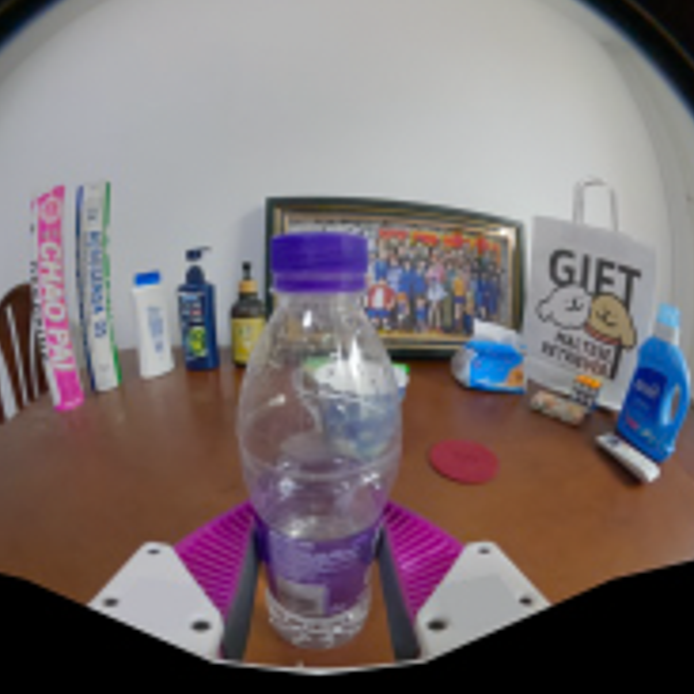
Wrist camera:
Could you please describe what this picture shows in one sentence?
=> A gripper with magenta fingers is positioned around a clear plastic bottle with a purple cap on a brown table, with other bottles, tubes, a framed group picture and a paper bag in the background.
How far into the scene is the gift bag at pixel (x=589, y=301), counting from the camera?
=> Approx. 50.6 cm
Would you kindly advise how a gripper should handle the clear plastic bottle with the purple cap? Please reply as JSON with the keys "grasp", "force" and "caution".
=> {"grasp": "close the fingers evenly on both sides of the bottle's body and keep it upright", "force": "gentle to moderate", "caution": "thin plastic can dent or buckle if squeezed too hard"}
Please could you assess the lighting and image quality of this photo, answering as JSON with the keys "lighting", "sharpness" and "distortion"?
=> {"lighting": "soft and adequate, with a pale grey wall behind", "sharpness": "somewhat blurry and low in resolution, so small text is hard to read", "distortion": "wide-angle fisheye curvature with dark corners"}
